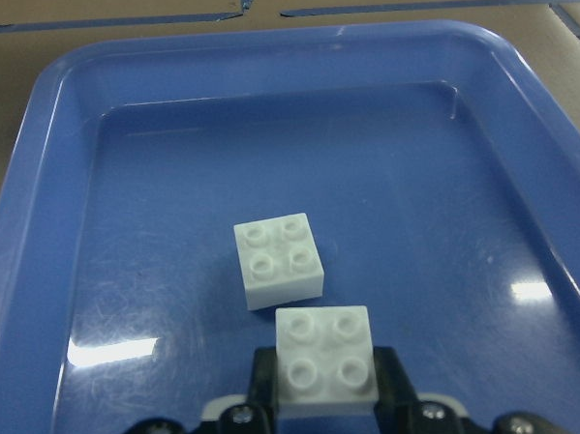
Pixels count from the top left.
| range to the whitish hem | not found |
| depth to the surface at (299, 308) | 0.156 m |
| camera depth of the loose block | 0.182 m |
| distance the surface at (36, 132) to the surface at (299, 44) | 0.146 m |
| line length the held block at (325, 358) to the surface at (411, 30) | 0.207 m |
